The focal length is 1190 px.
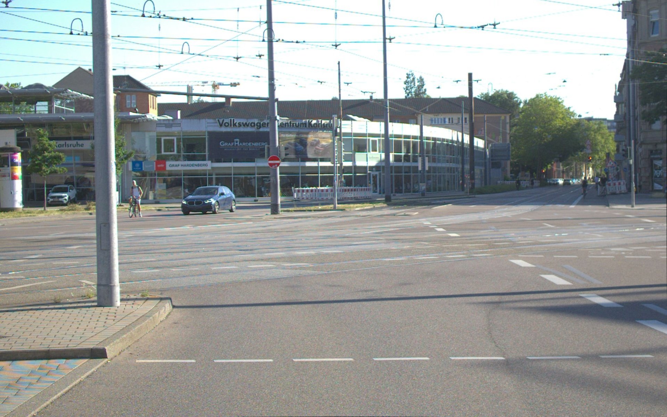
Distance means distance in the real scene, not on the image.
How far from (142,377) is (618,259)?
15.1 metres

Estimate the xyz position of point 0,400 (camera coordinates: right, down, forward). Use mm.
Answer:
(-2333, 1371, 8384)

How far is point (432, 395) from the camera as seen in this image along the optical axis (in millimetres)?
8848

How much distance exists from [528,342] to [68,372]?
4729mm

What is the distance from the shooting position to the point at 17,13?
2633 centimetres

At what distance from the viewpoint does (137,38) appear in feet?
99.5

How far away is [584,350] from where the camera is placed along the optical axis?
453 inches

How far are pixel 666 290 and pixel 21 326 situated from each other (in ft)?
32.0

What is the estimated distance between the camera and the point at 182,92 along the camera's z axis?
2210 inches

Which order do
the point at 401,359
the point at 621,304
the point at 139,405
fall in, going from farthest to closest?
1. the point at 621,304
2. the point at 401,359
3. the point at 139,405

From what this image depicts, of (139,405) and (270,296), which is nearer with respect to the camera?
(139,405)

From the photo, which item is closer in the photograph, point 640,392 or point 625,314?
point 640,392

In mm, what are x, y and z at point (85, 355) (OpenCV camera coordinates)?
(-2103, 1286, 10196)

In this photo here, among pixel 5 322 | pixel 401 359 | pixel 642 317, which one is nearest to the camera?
pixel 401 359

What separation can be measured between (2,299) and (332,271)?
235 inches

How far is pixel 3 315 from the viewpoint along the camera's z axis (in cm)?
1307

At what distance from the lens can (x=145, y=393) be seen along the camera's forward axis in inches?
347

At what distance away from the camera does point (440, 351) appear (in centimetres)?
1118

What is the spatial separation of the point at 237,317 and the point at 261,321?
0.49 meters

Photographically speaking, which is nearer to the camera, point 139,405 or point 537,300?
point 139,405

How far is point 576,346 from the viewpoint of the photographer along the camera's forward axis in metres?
11.8

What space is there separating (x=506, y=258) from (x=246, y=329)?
36.8 ft

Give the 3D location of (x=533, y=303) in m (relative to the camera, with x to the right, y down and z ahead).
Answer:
(2.67, 1.30, 15.77)
